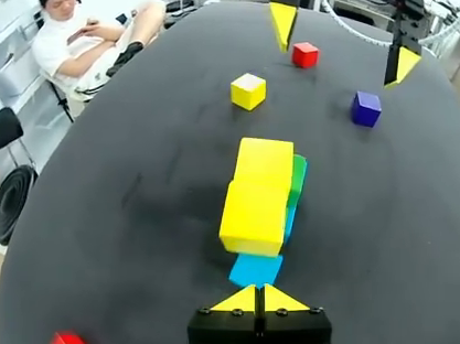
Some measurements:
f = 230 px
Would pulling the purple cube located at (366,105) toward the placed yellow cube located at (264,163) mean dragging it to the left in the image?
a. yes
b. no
a. yes
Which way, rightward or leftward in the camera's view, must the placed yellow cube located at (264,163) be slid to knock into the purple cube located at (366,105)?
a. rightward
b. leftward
a. rightward
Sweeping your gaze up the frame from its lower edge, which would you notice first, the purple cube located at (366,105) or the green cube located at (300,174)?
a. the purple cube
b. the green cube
b. the green cube
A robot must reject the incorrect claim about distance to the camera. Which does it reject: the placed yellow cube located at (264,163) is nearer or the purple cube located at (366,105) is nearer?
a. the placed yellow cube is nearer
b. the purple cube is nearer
b. the purple cube is nearer
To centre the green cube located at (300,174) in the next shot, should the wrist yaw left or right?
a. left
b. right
b. right
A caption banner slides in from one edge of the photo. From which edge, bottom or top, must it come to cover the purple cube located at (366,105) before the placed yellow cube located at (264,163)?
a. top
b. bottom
a. top
